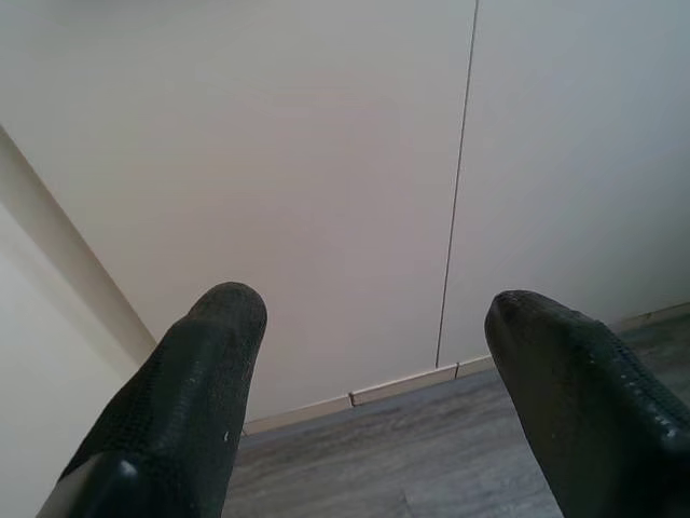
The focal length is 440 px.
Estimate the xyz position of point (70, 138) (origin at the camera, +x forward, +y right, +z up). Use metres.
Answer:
(0.353, -0.224, 0.097)

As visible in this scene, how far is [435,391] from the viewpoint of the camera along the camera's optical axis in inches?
32.79

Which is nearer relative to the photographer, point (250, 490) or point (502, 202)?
point (502, 202)

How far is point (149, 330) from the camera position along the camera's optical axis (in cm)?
54.9

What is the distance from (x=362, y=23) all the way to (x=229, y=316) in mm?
332

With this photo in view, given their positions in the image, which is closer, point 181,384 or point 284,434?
point 181,384

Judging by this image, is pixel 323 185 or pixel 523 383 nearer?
pixel 523 383

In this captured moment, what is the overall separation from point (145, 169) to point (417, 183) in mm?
274

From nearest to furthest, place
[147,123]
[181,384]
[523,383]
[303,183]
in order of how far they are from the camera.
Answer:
[181,384] < [523,383] < [147,123] < [303,183]

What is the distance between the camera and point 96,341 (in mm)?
473

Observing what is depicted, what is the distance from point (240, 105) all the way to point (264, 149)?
0.048 metres

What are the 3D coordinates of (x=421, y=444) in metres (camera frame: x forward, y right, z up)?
(0.768, 0.130, -0.325)

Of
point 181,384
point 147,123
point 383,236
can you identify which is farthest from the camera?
point 383,236

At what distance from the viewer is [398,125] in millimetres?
425

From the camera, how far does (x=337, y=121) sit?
1.328 ft

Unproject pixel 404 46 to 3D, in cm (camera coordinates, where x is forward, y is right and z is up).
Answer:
(37.1, 4.9, 18.0)

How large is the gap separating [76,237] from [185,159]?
0.464ft

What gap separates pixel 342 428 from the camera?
79.9cm

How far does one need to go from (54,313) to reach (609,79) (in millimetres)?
589

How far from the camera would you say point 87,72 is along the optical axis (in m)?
0.320

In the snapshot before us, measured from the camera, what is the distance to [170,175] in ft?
1.319

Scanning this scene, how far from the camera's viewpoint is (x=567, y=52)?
1.353ft

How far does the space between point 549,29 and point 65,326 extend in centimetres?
53.0
